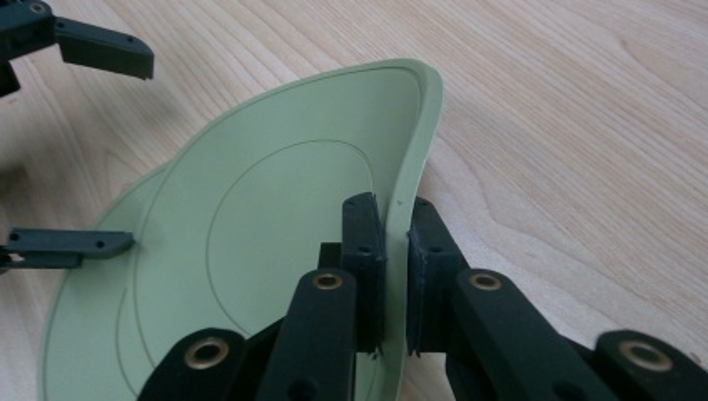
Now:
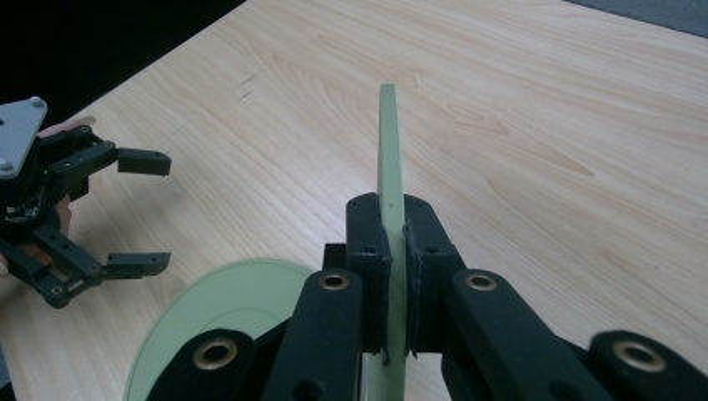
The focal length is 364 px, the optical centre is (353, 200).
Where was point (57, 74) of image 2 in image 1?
out of view
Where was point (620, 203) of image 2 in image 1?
out of view
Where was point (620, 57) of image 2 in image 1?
out of view
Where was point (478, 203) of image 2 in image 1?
[602, 74]
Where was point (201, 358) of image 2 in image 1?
on the gripper
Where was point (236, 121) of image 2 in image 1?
out of view
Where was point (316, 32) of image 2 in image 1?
out of view
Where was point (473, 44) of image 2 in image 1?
out of view
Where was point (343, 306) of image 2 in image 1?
on the gripper
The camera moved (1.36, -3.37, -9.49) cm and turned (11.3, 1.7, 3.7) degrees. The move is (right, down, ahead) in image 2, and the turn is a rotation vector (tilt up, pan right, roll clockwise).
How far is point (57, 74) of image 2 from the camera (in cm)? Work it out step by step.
In image 1: out of view, so can't triangulate
Depth by eye: about 67.0 cm
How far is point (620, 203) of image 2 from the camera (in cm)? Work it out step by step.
In image 1: out of view, so can't triangulate
Depth by eye: about 25.5 cm
